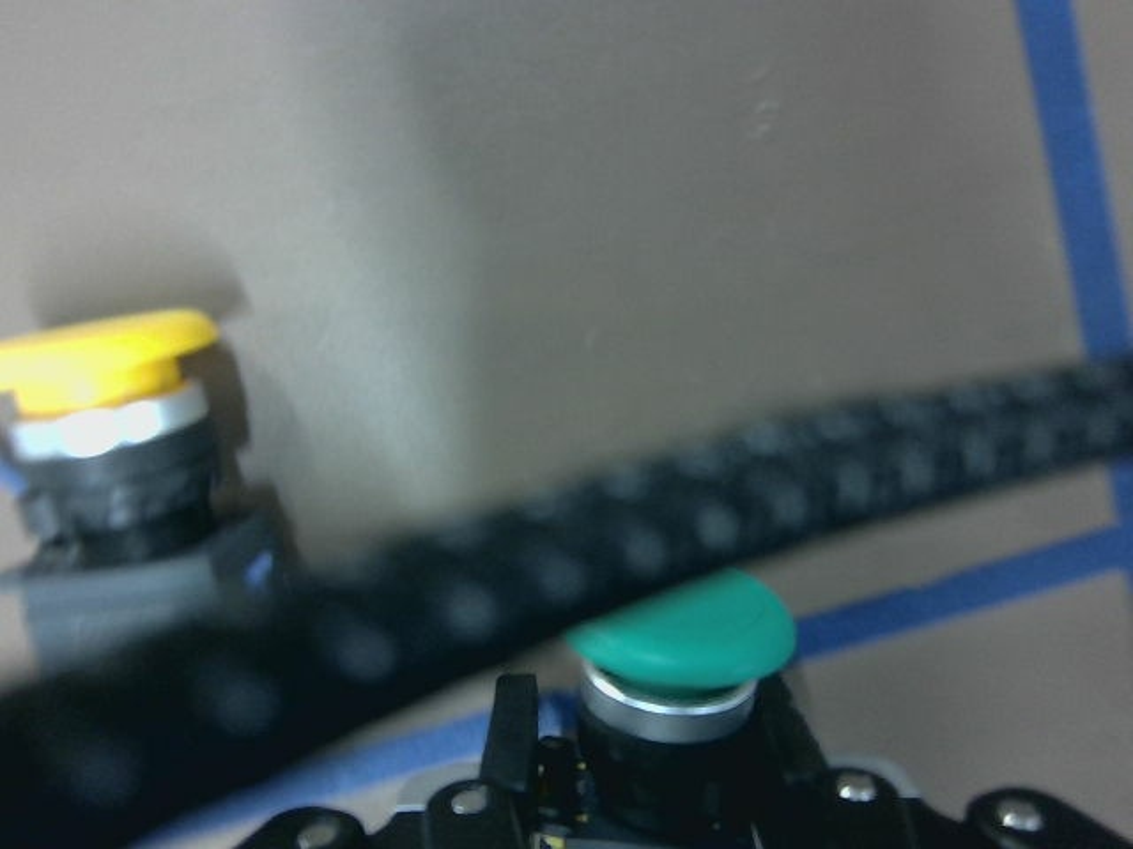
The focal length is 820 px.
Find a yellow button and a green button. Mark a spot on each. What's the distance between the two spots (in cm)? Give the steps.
Yellow button: pixel (112, 361), depth ≈ 12.9 cm
Green button: pixel (717, 632), depth ≈ 12.9 cm
Difference in the image plane ≈ 10.4 cm
Depth difference = 12.9 - 12.9 = 0.0 cm
Distance = √(difference in the image plane² + depth difference²) = √(10.4² + 0.0²) = 10.4 cm
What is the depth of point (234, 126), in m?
0.148
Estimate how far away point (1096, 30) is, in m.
0.147
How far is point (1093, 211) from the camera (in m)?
0.154
